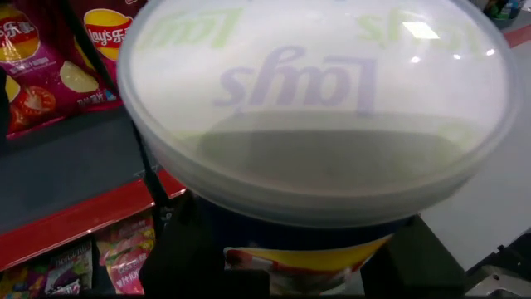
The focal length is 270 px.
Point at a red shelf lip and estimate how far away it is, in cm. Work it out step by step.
Position in the image: (54, 231)
Opposite edges: (66, 209), (77, 238)
Size in the image = sqrt((77 - 66)^2 + (238 - 209)^2) = 31 px
Real size: about 3.7 cm
Depth = focal length * real size / size in the image = 270 * 3.7 / 31 = 32.2 cm
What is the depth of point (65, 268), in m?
0.66
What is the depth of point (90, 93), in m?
0.41
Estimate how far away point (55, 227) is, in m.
0.30
